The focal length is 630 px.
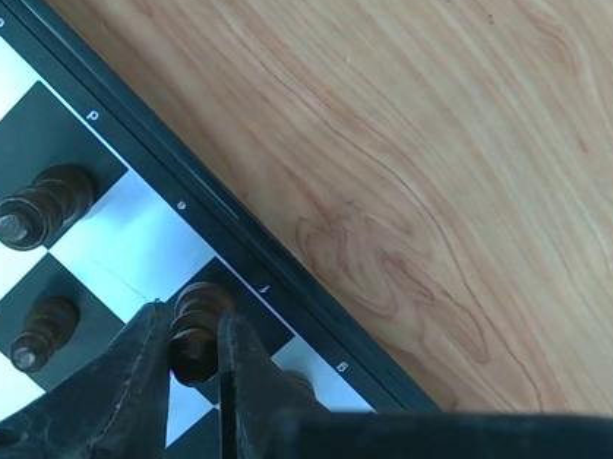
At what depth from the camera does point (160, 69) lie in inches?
7.51

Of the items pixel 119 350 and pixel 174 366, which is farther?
pixel 174 366

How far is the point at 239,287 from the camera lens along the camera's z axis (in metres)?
0.19

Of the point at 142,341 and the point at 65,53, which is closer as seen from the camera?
the point at 142,341

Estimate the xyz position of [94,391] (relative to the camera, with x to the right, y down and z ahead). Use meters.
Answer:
(-0.031, 0.024, 0.088)

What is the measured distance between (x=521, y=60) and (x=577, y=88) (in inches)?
0.79

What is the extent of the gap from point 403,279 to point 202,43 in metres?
0.10

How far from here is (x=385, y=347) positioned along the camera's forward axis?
221 millimetres

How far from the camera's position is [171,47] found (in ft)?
0.62

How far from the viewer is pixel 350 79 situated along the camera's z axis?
7.81 inches

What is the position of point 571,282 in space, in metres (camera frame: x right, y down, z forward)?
(0.087, 0.018, 0.223)

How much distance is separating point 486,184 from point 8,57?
0.494 ft

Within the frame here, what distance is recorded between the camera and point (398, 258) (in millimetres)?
214

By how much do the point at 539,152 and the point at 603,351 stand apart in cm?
7.5

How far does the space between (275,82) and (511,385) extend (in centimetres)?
13.3

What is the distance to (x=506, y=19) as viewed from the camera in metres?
0.20

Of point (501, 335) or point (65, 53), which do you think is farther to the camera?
point (501, 335)

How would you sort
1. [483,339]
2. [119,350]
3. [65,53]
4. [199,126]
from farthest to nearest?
[483,339]
[199,126]
[65,53]
[119,350]

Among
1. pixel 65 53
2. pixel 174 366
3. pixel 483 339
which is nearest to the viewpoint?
pixel 174 366

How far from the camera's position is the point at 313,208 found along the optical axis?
207 mm

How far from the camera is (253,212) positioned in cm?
20.5

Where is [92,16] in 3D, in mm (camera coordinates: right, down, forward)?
(-65, -65, 185)

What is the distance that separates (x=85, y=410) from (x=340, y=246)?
13.8cm
